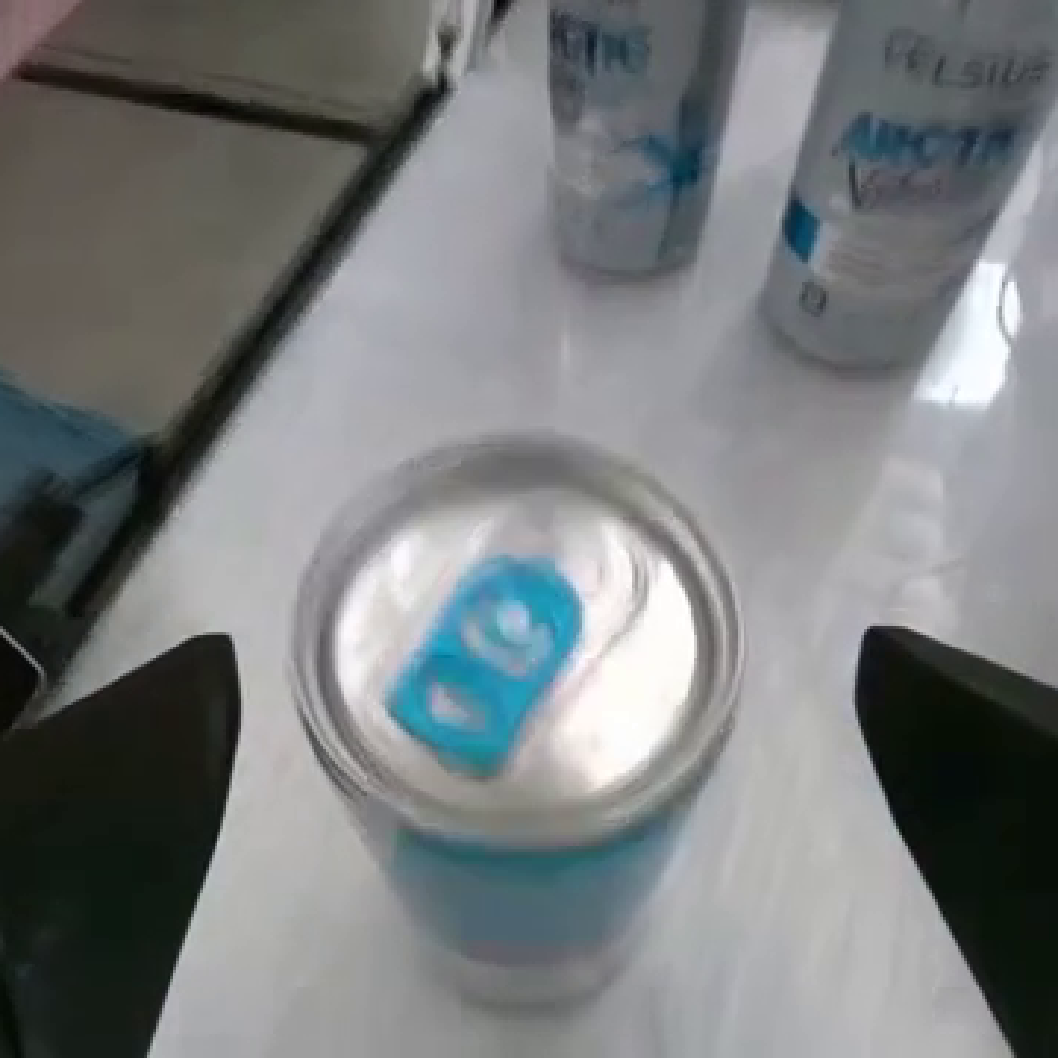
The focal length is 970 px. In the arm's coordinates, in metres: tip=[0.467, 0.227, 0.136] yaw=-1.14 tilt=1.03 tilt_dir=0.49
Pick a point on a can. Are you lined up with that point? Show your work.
Can: at (642, 54)
Spot straight below the gripper: (555, 688)
Error right in the picture ≈ 0.035 m
Error up in the picture ≈ 0.211 m
Picture right, in the arm's axes = (cos(yaw), sin(yaw)) = (cos(-1.14), sin(-1.14)) = (0.418, -0.909)
Picture up, in the arm's axes = (-sin(yaw), cos(yaw)) = (0.909, 0.418)
Move = error right · picture right + error up · picture up = 0.035 · (0.418, -0.909) + 0.211 · (0.909, 0.418) = (0.206, 0.056) m
Target = tip + move = (0.467, 0.227) + (0.206, 0.056) = (0.673, 0.283) m
Length of the move = √(0.206² + 0.056²) = 0.213 m
Lined up (within 0.02 m)? 0.213 ≥ 0.02, so no
